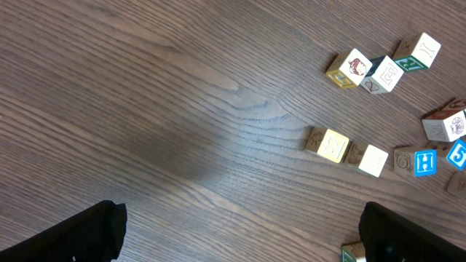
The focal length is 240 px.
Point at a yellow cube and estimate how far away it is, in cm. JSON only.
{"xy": [328, 143], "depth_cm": 26.1}
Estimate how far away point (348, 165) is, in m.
0.295
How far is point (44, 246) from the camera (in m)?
0.061
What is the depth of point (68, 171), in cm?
24.5
